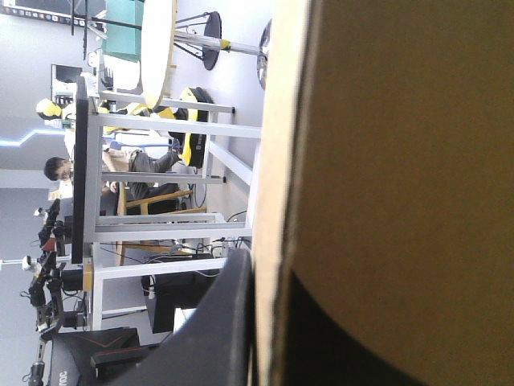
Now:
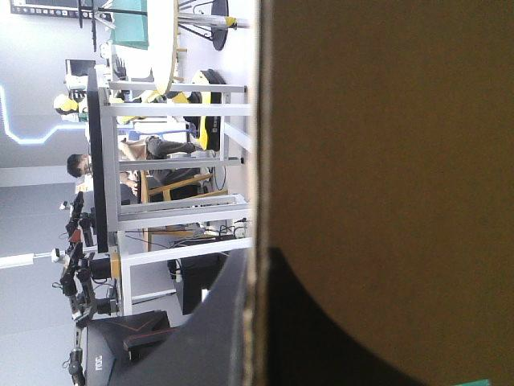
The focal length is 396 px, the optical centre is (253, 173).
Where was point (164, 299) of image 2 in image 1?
[133, 316]
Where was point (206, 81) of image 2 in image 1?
[194, 99]
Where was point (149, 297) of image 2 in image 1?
[118, 313]
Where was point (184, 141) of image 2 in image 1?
[166, 155]
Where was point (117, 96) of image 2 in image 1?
[102, 105]
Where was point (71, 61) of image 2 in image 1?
[58, 66]
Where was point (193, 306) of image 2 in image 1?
[162, 326]
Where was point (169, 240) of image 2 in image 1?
[143, 255]
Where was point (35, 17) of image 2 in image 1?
[24, 19]
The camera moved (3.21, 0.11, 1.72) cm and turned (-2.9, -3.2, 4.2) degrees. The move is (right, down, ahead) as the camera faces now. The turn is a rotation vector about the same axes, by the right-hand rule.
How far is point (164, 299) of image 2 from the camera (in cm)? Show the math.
Same point in image 1: (133, 316)
Lens distortion: small
Corrected for the turn = (133, 316) rotated by (2.9, 3.2, -4.2) degrees = (168, 299)
Shift in x = 168 - 164 = 4 px, too small to triangulate
Depth ≈ 269.7 cm
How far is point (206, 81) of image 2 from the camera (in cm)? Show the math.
Same point in image 1: (194, 99)
Lens distortion: small
Corrected for the turn = (194, 99) rotated by (2.9, 3.2, -4.2) degrees = (210, 82)
Shift in x = 210 - 206 = 4 px, too small to triangulate
Depth ≈ 337.1 cm
